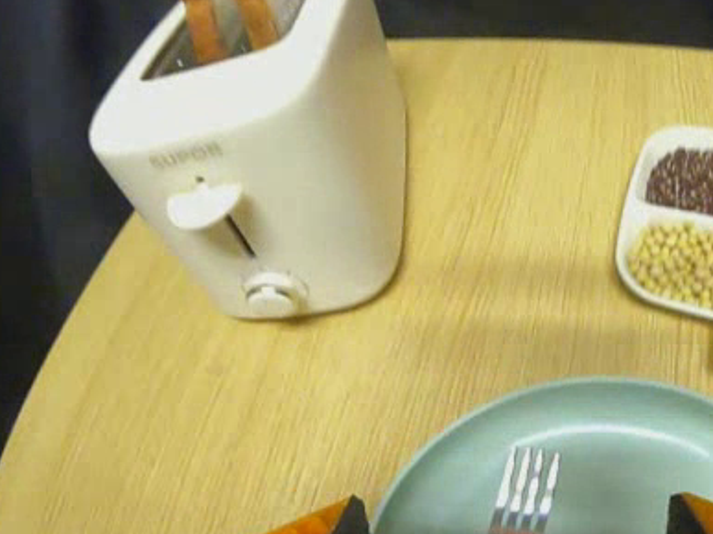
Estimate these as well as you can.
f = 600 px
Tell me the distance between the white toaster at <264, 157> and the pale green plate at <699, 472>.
253 mm
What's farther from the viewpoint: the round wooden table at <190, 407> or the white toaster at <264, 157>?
The round wooden table
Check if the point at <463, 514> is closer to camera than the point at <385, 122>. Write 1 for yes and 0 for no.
1
